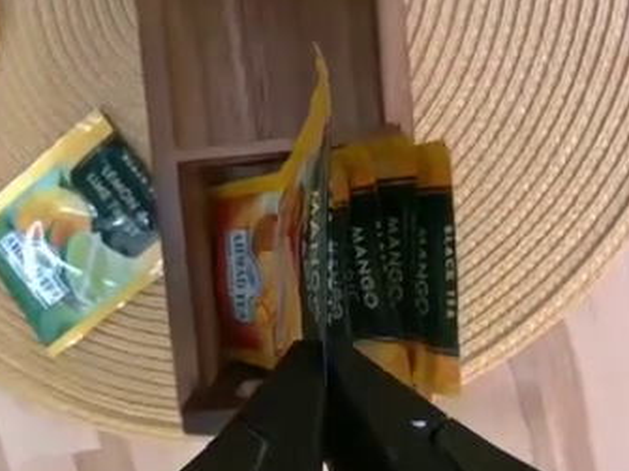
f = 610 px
Estimate the depth separation of the surface at x=231, y=81 relative to the surface at x=492, y=449. No need to be exact. Reply in plain English.

My estimate is 0.16 m.

Estimate the depth separation of the surface at x=89, y=353 relative to the surface at x=164, y=220. No need to be exact. Reply in plain English.

My estimate is 0.05 m.

depth from camera for the round mat near x=579, y=162
No need to be exact. Reply in plain English.

The camera is 0.22 m from the round mat near x=579, y=162.

Depth estimate for the surface at x=17, y=87, please. No need to be exact. Reply in plain English.

It's 0.24 m away.

How far away from the viewer does the surface at x=605, y=342 sit? No need to be exact. Reply in plain English.

The depth is 0.23 m.

what is distance of the surface at x=19, y=299 to the camera
No need to be exact. Reply in plain English.

The depth is 0.24 m.

